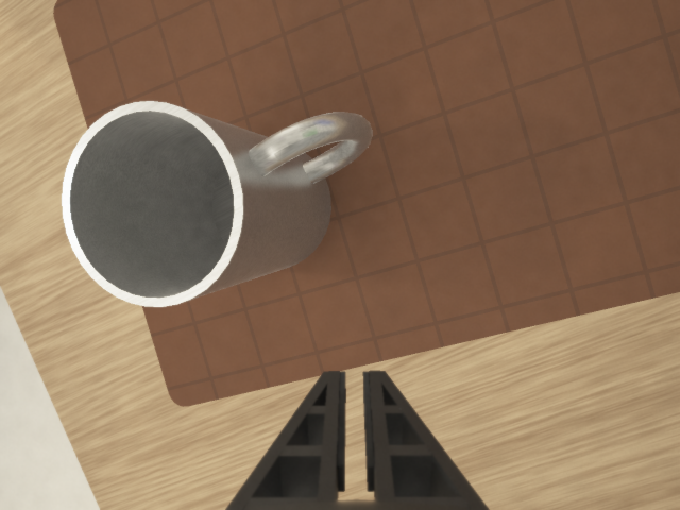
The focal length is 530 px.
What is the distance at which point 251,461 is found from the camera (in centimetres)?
28.3

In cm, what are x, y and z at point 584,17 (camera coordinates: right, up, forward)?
(10.5, 10.2, 22.5)

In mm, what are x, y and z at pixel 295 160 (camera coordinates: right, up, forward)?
(-19, 40, 225)

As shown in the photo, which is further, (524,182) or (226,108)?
(226,108)

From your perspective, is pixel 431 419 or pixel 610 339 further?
pixel 431 419

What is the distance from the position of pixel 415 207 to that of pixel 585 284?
8.3cm

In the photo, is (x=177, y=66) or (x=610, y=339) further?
(x=177, y=66)

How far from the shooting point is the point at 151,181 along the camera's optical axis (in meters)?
0.216

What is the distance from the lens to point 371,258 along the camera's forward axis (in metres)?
0.257

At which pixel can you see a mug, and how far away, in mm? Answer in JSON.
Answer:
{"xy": [181, 199], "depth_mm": 241}

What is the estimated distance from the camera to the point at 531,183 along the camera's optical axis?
23.6 cm

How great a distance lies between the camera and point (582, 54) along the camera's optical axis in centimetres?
22.7

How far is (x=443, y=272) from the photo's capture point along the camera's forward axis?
0.249 m

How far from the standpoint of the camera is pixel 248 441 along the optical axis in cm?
28.3

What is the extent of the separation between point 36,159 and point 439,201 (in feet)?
0.747

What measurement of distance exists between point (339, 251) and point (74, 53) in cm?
18.2

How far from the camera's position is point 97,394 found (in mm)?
304

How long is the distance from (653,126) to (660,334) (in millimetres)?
89
